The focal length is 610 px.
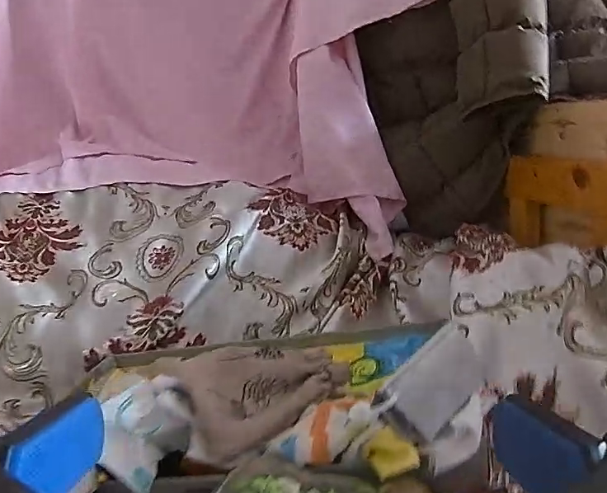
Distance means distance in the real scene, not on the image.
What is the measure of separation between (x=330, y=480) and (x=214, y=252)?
434 mm

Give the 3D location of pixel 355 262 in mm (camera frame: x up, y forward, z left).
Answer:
(-20, 781, -67)

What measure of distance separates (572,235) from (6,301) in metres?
0.676

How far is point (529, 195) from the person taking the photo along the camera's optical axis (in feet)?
2.476

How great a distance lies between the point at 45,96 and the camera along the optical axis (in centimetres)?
106.3

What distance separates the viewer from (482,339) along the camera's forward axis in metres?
0.509

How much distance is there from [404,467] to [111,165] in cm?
71.9

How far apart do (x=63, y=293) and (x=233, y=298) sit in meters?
0.210

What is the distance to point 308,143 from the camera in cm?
89.0

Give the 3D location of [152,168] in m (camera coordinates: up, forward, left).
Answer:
(0.119, 0.911, 0.231)

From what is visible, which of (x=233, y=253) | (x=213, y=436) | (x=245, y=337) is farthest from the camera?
(x=233, y=253)

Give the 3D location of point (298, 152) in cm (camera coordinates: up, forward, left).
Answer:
(16.2, 104.6, 0.8)

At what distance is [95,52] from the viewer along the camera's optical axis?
1081 mm

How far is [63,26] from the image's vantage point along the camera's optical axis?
105.4 centimetres

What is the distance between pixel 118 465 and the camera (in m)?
0.354

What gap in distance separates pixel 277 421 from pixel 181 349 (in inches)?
9.43

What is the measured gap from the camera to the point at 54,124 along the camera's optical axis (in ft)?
3.481

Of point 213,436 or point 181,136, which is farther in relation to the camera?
point 181,136

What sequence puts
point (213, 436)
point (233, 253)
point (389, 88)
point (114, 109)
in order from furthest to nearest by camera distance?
1. point (114, 109)
2. point (389, 88)
3. point (233, 253)
4. point (213, 436)

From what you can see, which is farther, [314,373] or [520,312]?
[520,312]

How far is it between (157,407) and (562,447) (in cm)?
32.5

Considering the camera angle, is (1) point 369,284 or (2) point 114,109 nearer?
(1) point 369,284

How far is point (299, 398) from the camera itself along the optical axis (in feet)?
1.361
